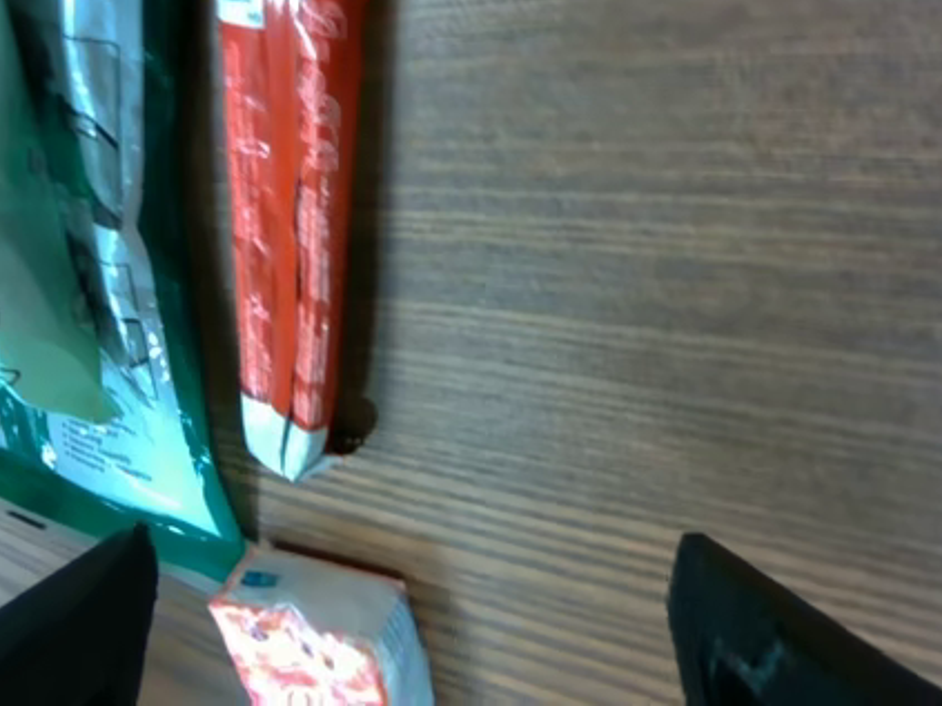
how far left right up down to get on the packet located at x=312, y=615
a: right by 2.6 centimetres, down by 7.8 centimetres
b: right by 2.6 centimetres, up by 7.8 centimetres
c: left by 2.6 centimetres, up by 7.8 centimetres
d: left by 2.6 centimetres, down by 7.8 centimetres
d
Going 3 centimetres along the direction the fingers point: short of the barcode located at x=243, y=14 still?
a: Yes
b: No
a
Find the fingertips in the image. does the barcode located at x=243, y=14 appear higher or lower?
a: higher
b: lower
a
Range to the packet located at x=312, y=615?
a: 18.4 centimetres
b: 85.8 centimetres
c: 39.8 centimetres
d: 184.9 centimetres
a
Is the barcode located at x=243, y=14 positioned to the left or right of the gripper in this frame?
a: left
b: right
a
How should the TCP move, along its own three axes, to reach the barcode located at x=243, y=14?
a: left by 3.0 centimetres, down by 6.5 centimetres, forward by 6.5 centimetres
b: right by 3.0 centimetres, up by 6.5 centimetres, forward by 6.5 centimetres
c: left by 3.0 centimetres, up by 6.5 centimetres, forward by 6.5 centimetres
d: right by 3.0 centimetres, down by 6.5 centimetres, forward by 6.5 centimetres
c
